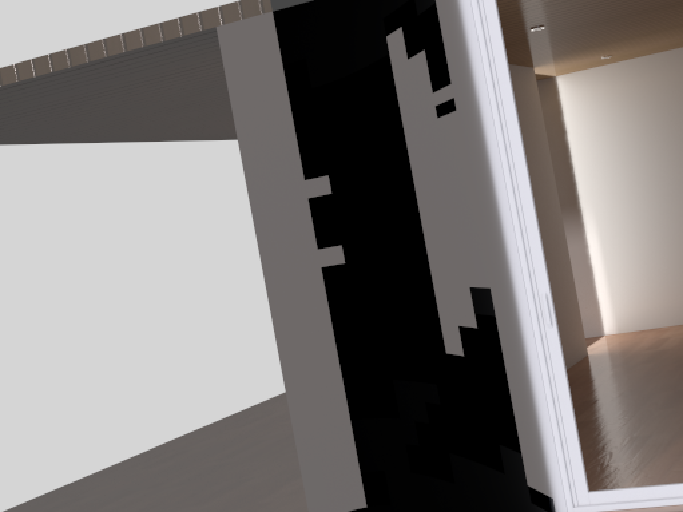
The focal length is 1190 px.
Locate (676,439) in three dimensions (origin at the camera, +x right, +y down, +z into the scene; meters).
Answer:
(1.93, 1.06, 6.70)

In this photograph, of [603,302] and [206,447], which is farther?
[603,302]

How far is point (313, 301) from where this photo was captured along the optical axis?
6.13 metres

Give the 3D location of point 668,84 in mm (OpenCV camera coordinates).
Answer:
(3222, -1687, 11403)

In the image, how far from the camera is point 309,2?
5.97 meters

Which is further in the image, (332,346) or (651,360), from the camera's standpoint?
(651,360)

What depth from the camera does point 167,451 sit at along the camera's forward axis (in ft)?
33.6

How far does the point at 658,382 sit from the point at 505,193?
11.9 feet

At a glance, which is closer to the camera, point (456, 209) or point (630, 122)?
point (456, 209)

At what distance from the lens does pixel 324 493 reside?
6219 mm

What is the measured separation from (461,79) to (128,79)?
261 cm

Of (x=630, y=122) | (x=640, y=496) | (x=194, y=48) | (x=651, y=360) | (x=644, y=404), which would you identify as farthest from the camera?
(x=630, y=122)

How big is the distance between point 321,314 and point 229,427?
505 cm

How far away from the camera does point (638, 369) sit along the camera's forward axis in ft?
30.9

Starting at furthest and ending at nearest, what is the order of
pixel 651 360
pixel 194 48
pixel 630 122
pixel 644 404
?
pixel 630 122 → pixel 651 360 → pixel 644 404 → pixel 194 48

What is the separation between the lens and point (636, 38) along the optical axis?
32.5 ft

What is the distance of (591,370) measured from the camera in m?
9.84

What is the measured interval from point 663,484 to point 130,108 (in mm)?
4976

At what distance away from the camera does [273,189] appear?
6.17 m

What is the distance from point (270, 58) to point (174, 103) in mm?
2937

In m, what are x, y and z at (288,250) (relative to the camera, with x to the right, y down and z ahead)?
(-0.27, -0.03, 6.17)

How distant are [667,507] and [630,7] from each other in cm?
396

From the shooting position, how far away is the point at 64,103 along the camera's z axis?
26.1 ft
